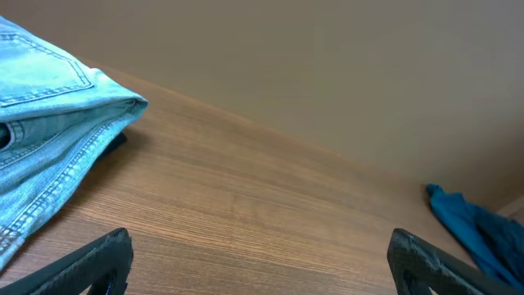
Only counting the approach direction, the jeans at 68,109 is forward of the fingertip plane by 0.183 metres.
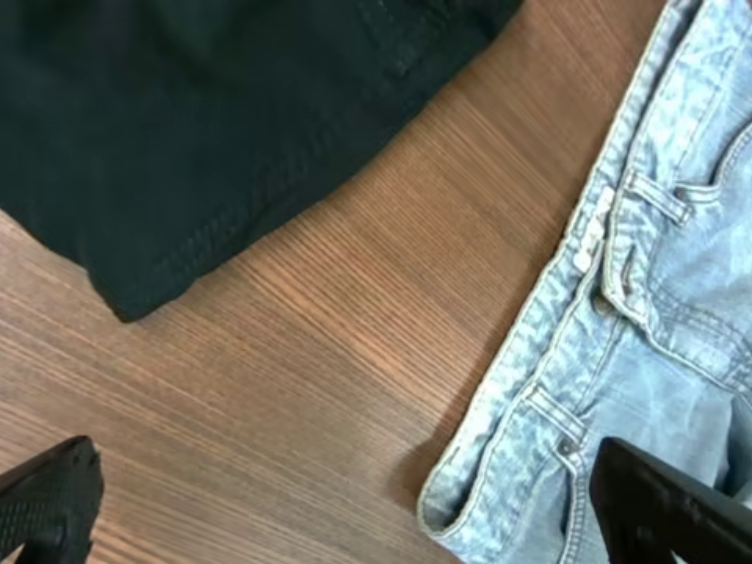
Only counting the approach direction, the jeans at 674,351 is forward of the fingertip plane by 0.192 metres.
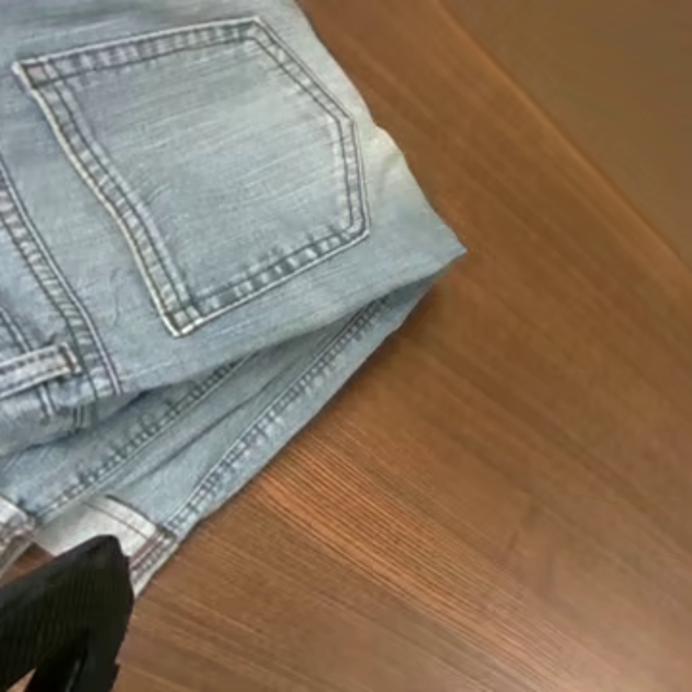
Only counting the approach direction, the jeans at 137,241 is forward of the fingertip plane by 0.183 metres.
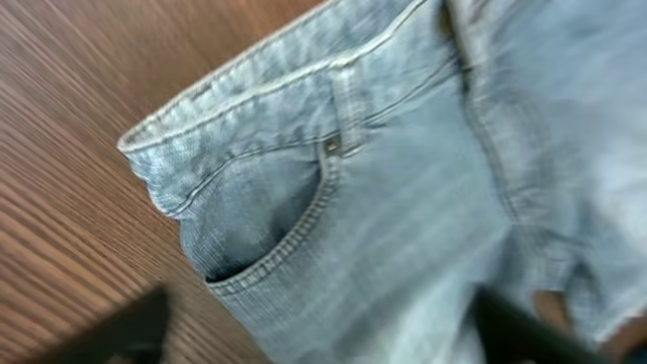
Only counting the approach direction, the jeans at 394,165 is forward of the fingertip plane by 0.115 metres.
